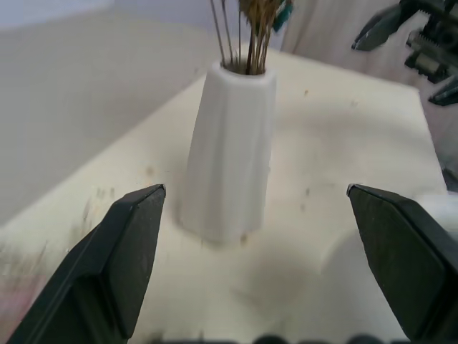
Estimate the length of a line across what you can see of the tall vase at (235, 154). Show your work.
Physical size ≈ 6.3 cm
Endpoints: (190, 148), (269, 160)
Size in the image = √((269 − 190)² + (160 − 148)²) = 80 px
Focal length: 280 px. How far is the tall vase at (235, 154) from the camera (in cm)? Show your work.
Depth = focal length × physical size ÷ size in the image = 280 × 6.3 ÷ 80 = 22.1 cm
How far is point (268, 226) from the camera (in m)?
0.27
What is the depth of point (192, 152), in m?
0.20
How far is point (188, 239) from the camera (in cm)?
25.0
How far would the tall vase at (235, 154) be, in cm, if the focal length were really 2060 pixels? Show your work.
Depth = focal length × physical size ÷ size in the image = 2060 × 6.3 ÷ 80 = 162.2 cm
